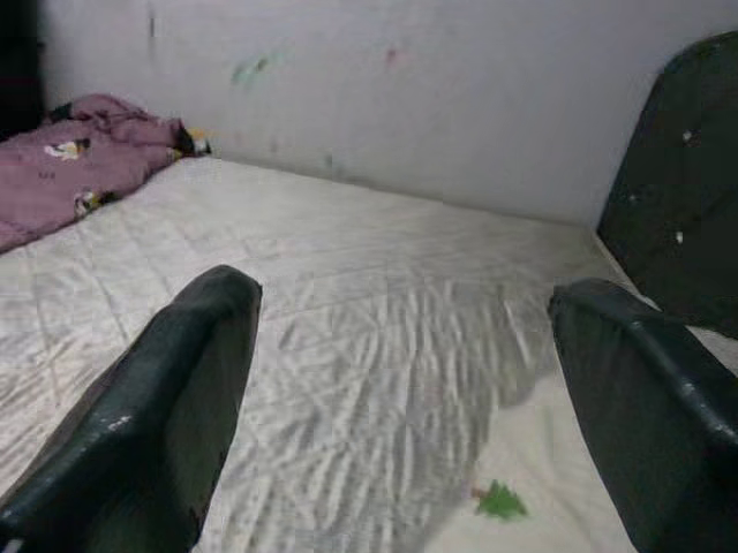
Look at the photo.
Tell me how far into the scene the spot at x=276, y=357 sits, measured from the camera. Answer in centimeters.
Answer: 73.7 cm
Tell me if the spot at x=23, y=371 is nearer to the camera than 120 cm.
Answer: yes
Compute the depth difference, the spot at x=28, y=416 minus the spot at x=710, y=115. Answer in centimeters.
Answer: -38.3 cm
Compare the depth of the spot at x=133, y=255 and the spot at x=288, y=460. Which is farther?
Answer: the spot at x=133, y=255
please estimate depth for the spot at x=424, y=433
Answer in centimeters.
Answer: 64.5 cm
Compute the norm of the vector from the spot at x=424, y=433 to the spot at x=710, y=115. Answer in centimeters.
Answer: 88.9 cm
